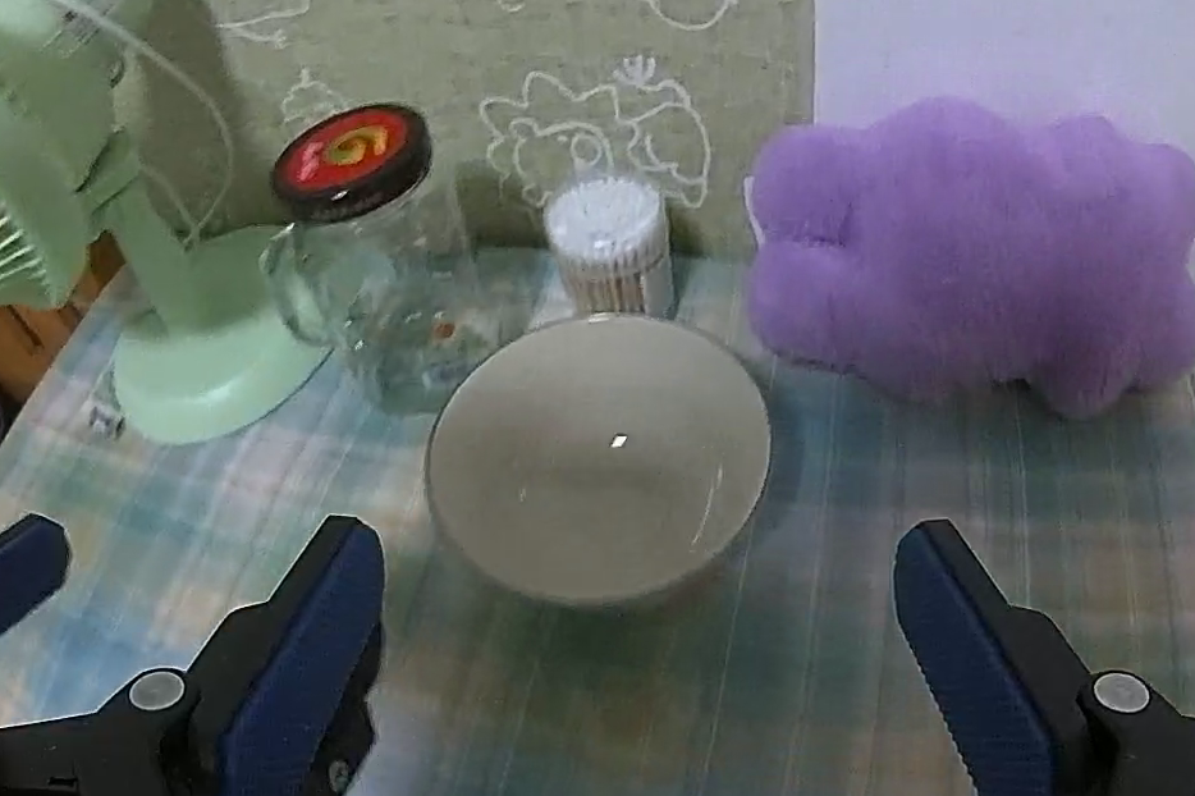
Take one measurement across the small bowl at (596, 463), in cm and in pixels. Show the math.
Physical size ~ 12.5 cm
Edge pixels: (426, 460), (768, 460)
Size in the image = 768 - 426 = 342 px
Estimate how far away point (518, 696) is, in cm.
28.2
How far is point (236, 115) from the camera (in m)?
0.45
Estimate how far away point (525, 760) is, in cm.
26.4
